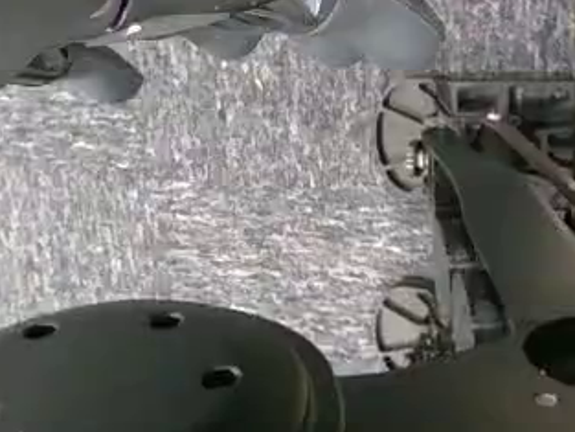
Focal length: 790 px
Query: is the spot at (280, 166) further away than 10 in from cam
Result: yes
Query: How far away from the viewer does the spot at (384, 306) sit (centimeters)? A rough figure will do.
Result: about 60 cm
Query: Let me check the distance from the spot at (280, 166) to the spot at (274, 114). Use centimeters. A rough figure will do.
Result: about 4 cm
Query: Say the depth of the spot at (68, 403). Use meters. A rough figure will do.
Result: about 0.15 m
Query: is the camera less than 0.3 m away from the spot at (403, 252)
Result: no
